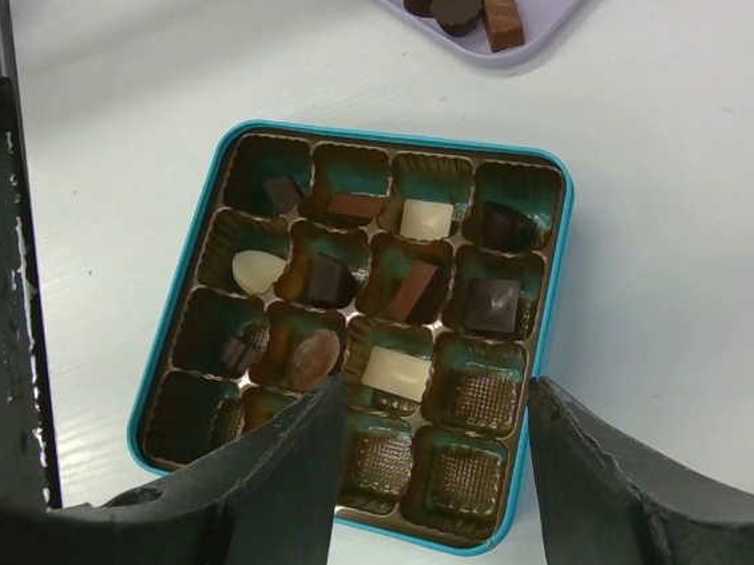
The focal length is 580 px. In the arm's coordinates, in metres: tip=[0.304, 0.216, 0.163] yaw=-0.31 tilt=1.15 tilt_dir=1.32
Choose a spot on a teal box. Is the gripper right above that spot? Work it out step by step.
Teal box: at (437, 444)
Where the gripper would land: (479, 429)
Error right in the picture ≈ -0.021 m
Error up in the picture ≈ -0.007 m
Picture right, in the arm's axes = (cos(yaw), sin(yaw)) = (cos(-0.31), sin(-0.31)) = (0.952, -0.305)
Picture up, in the arm's axes = (-sin(yaw), cos(yaw)) = (0.305, 0.952)
Move = error right * picture right + error up * picture up = -0.021 * (0.952, -0.305) + (-0.007) * (0.305, 0.952) = (-0.022, 0.000) m
Target = tip + move = (0.304, 0.216) + (-0.022, 0.000) = (0.282, 0.216) m
Distance to move = sqrt((-0.022)^2 + 0.000^2) = 0.022 m
Lined up (within 0.02 m)? 0.022 >= 0.02, so no
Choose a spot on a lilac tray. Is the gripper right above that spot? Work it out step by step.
Lilac tray: at (480, 56)
Where the gripper would land: (479, 429)
Error right in the picture ≈ 0.005 m
Error up in the picture ≈ 0.218 m
Picture right, in the arm's axes = (cos(yaw), sin(yaw)) = (cos(-0.31), sin(-0.31)) = (0.952, -0.305)
Picture up, in the arm's axes = (-sin(yaw), cos(yaw)) = (0.305, 0.952)
Move = error right * picture right + error up * picture up = 0.005 * (0.952, -0.305) + 0.218 * (0.305, 0.952) = (0.071, 0.206) m
Target = tip + move = (0.304, 0.216) + (0.071, 0.206) = (0.375, 0.422) m
Distance to move = sqrt(0.071^2 + 0.206^2) = 0.218 m
Lined up (within 0.02 m)? 0.218 >= 0.02, so no
